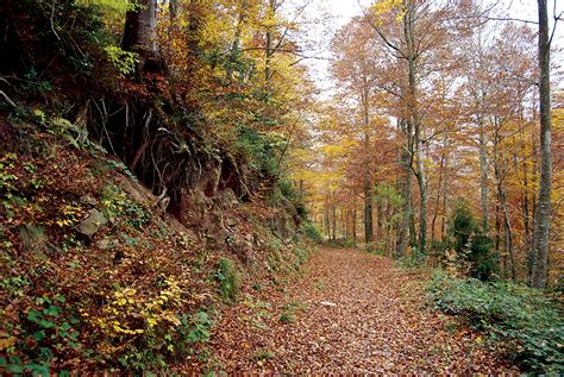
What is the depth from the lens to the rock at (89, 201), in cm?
437.1
